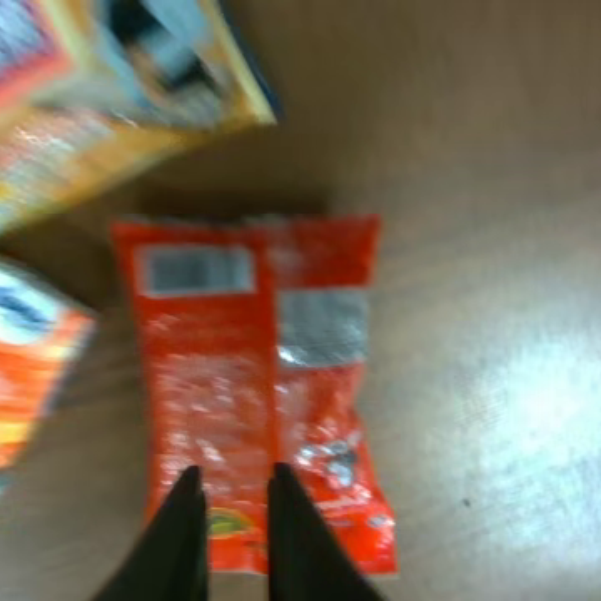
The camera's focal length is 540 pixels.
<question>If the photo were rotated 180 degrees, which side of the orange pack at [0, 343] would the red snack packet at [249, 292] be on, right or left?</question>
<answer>Left.</answer>
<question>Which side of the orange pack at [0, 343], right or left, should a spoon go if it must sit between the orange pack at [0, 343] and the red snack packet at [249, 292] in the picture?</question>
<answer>Right.</answer>
